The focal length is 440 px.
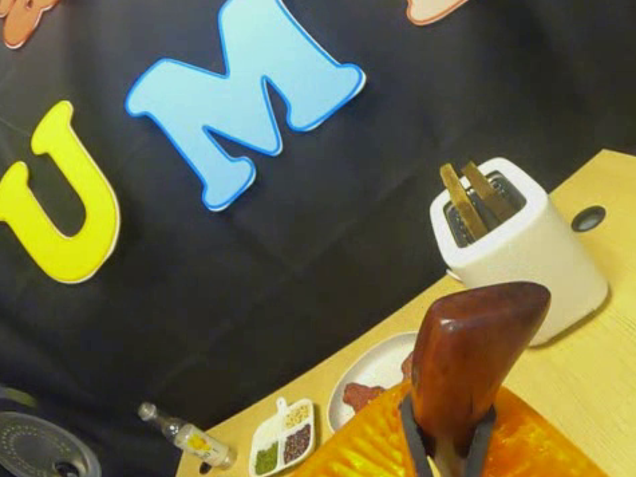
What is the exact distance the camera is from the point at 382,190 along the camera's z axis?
0.749m

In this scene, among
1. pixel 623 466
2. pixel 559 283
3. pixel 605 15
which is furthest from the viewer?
pixel 605 15

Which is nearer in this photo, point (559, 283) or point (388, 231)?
point (559, 283)

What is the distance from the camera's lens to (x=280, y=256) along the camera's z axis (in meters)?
0.790

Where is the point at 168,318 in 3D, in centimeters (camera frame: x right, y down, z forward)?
(-31.5, 18.4, 83.0)

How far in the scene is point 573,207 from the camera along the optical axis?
63.4cm

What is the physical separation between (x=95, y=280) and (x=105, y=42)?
52.1cm

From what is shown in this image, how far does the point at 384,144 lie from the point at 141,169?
1.501 ft

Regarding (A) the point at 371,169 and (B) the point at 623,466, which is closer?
(B) the point at 623,466

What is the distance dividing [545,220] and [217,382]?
2.528ft

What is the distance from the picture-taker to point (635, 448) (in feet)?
0.834

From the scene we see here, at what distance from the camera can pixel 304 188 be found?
2.470 ft

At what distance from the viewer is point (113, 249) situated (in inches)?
30.87

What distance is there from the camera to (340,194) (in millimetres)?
755

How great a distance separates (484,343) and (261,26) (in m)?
0.748

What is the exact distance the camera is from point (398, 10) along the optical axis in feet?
2.148

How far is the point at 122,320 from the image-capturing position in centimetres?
82.7

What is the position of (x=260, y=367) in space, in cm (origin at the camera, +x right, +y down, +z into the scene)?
(-13.4, 30.3, 86.3)

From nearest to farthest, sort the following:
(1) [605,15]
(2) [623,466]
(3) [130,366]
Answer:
(2) [623,466] < (1) [605,15] < (3) [130,366]

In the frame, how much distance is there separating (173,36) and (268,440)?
0.826 metres

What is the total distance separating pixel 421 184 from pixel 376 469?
69.6 centimetres

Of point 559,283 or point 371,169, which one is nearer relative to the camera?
point 559,283

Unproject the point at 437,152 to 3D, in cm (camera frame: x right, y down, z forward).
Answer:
(20.8, -17.4, 72.4)
